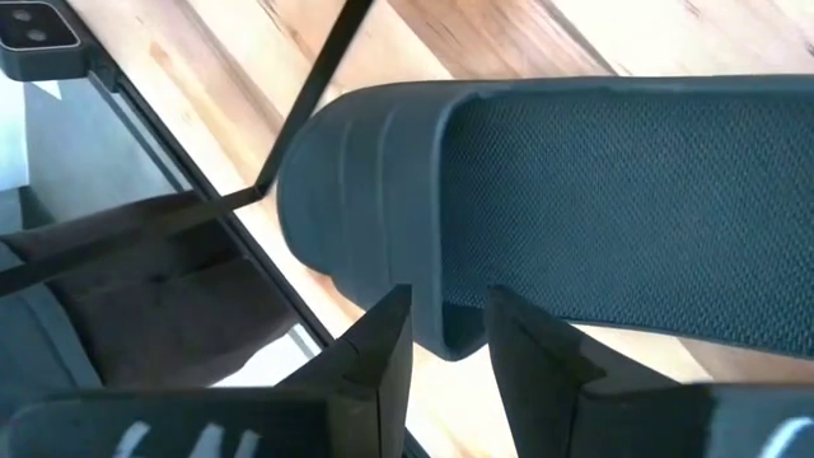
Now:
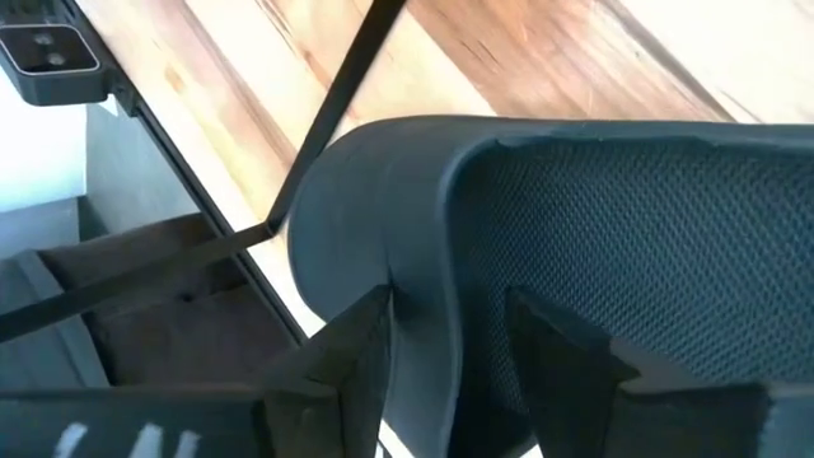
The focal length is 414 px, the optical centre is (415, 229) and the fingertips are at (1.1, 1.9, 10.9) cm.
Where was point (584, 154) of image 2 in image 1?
[535, 101]
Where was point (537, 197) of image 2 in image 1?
[504, 138]
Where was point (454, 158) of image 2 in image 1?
[444, 109]
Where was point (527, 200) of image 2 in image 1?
[496, 140]
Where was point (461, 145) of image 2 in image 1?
[448, 98]
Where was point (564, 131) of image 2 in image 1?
[519, 86]
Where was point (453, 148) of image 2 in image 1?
[442, 101]
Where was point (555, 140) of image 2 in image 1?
[514, 92]
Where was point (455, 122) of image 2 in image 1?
[432, 84]
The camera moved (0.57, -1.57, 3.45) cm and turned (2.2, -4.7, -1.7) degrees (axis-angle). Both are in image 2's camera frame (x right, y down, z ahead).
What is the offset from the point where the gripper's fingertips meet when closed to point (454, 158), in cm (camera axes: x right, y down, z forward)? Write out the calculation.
In image 1: (444, 109)
Lens distortion: small
Without the rotation = (444, 109) rotated by (-2.2, 4.7, 1.7) degrees = (481, 126)
Parallax in y = 126 - 158 = -32 px
Pixels from centre = 126 - 229 = -103 px
Depth = (focal length * move down - pixels from centre * move ahead) / parallax = (414 * (-1.57) - (-103) * 3.45) / (-32) = (-649.98 - (-355.35)) / (-32) = -294.63 / (-32) = 9.2 cm
Right of the camera = (x - centre x) * depth / focal length = (454 - 415) * 9.2 / 414 = 0.9 cm
Down from the camera = (y - centre y) * depth / focal length = (158 - 229) * 9.2 / 414 = -1.6 cm
From the fingertips = (right, down, depth) - fingertips = (0.9, -1.6, 9.2) - (1.1, 1.9, 10.9) = (-0.2, -3.5, -1.7) cm
Would the fingertips close on that exact spot? no
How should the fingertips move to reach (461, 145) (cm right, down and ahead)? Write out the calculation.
In image 1: (448, 98)
Lens distortion: small
Without the rotation = (448, 98) rotated by (-2.2, 4.7, 1.7) degrees = (486, 116)
Parallax in y = 116 - 145 = -29 px
Pixels from centre = 116 - 229 = -113 px
Depth = (focal length * move down - pixels from centre * move ahead) / parallax = (414 * (-1.57) - (-113) * 3.45) / (-29) = (-649.98 - (-389.85)) / (-29) = -260.13 / (-29) = 9.0 cm
Right of the camera = (x - centre x) * depth / focal length = (461 - 415) * 9.0 / 414 = 1.0 cm
Down from the camera = (y - centre y) * depth / focal length = (145 - 229) * 9.0 / 414 = -1.8 cm
From the fingertips = (right, down, depth) - fingertips = (1.0, -1.8, 9.0) - (1.1, 1.9, 10.9) = (-0.1, -3.7, -1.9) cm
Would the fingertips close on that exact spot? no
